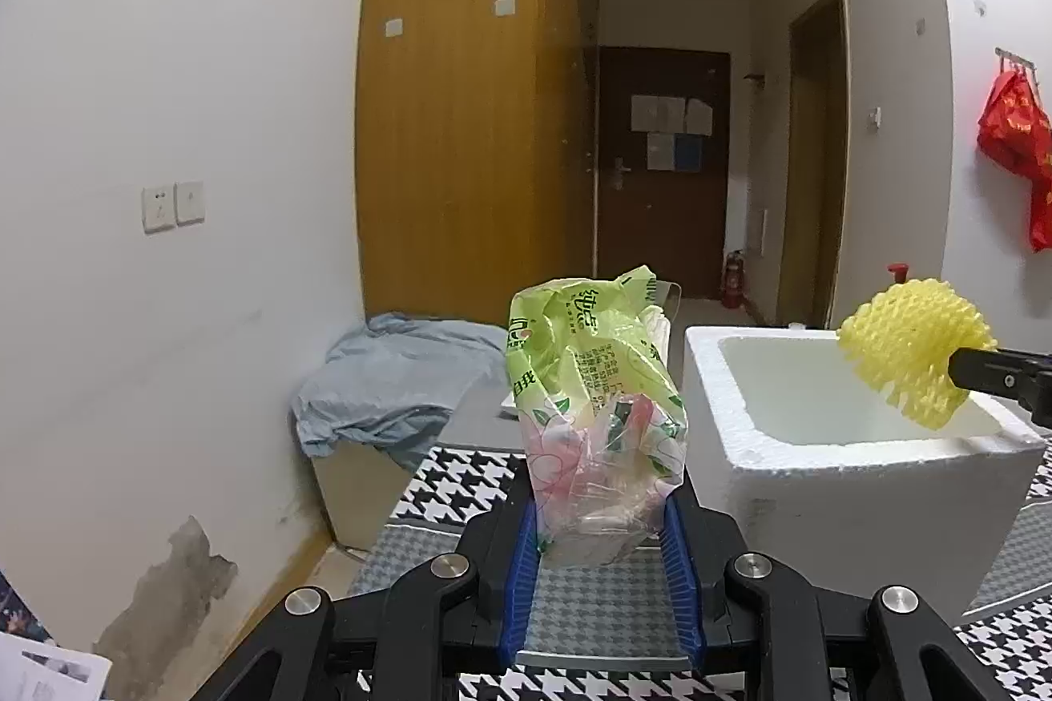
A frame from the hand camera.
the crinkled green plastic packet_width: 3.8 cm
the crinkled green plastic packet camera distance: 11.3 cm
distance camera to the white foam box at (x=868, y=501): 17.0 cm
